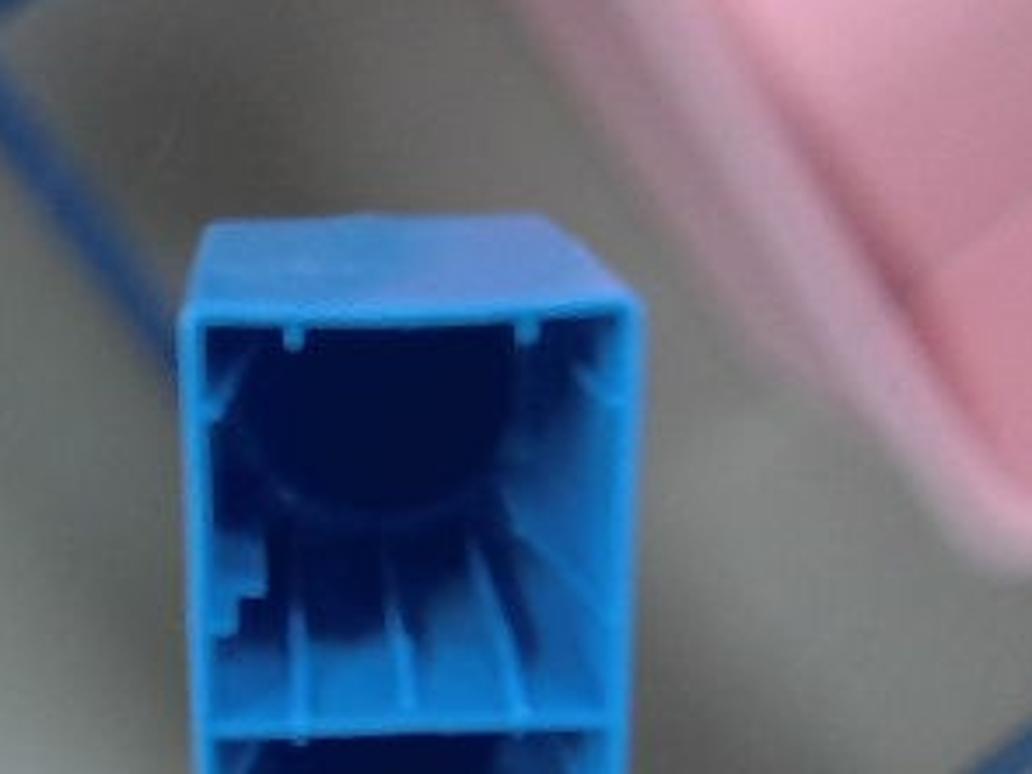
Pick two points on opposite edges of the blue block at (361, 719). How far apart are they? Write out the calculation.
Physical span ≈ 3.3 cm
Edge pixels: (194, 719), (631, 719)
Span in pixels = 631 − 194 = 437 px
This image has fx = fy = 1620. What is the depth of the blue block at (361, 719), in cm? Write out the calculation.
Distance from the camera = focal length × physical span ÷ span in pixels = 1620 × 3.3 ÷ 437 = 12.2 cm
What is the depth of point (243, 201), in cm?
30.7
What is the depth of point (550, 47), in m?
0.304
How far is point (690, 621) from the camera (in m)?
0.320
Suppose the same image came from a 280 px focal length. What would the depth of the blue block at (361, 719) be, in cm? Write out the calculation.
Distance from the camera = focal length × physical span ÷ span in pixels = 280 × 3.3 ÷ 437 = 2.1 cm
